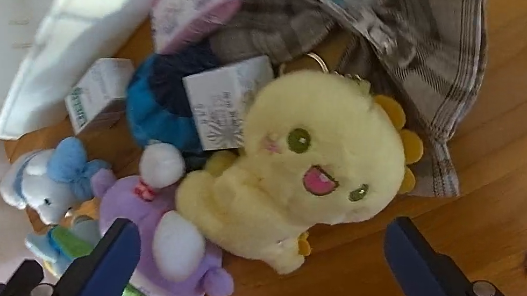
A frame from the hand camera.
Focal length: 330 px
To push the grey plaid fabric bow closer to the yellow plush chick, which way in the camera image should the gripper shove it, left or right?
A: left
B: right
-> A
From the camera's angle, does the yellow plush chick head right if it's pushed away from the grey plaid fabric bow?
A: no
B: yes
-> A
